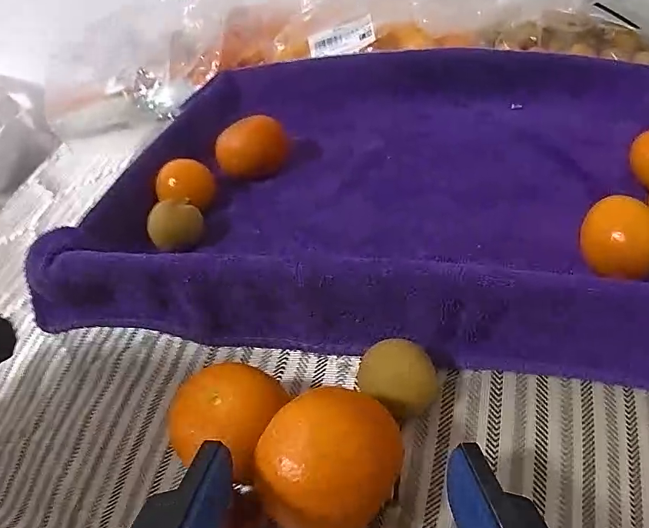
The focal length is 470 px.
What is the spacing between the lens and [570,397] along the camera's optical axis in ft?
0.447

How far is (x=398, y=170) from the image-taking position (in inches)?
9.55

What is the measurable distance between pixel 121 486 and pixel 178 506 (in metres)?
0.087

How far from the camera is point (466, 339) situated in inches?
5.79

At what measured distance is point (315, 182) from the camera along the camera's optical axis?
25.1 cm

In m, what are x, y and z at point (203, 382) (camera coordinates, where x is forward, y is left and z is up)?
(0.139, 0.037, -0.035)

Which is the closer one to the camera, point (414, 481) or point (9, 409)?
point (414, 481)

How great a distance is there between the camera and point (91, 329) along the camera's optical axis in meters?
0.217

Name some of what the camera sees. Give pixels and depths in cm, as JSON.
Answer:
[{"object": "large orange", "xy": [328, 461], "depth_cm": 10.5}]

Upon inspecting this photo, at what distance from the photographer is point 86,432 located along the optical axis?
170 millimetres

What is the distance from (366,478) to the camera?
105 mm

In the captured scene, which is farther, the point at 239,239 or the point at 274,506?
the point at 239,239

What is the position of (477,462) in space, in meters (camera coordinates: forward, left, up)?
(0.096, -0.035, -0.044)

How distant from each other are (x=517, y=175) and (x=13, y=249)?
1.150 feet

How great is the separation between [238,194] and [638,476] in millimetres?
229

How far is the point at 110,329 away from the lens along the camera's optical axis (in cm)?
21.3

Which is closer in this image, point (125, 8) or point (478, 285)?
point (478, 285)

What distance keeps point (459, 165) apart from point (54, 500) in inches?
9.56
